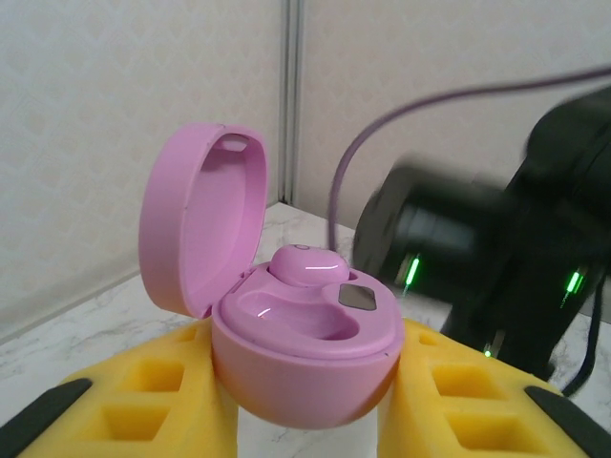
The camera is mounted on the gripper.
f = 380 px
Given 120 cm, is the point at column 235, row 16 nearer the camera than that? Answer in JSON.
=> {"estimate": true}
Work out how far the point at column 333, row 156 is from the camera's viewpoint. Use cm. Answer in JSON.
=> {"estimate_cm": 85.9}
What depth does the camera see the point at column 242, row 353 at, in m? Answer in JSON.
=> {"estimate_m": 0.063}
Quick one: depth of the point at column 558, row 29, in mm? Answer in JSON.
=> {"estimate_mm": 543}
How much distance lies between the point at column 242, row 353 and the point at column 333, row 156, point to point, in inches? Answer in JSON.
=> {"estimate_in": 32.4}
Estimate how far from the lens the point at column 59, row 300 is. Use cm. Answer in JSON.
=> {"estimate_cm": 56.6}
